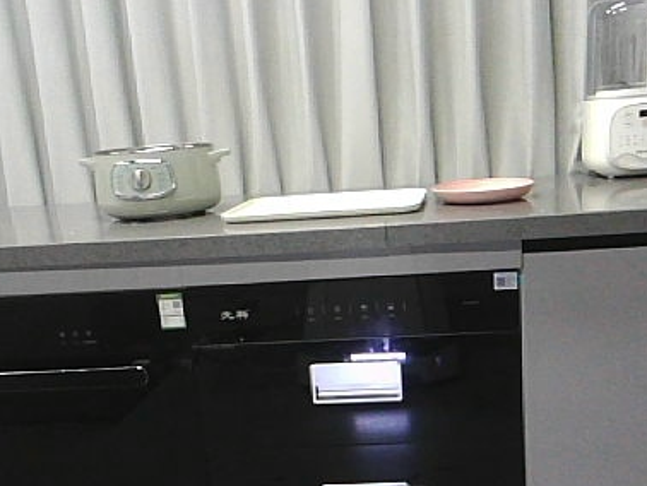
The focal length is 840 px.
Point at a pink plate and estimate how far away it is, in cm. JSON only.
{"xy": [469, 190], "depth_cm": 167.7}
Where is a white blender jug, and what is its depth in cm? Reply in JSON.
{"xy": [632, 110], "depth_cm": 173.9}
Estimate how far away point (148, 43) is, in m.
1.991
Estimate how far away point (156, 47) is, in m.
1.999
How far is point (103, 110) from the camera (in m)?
2.040
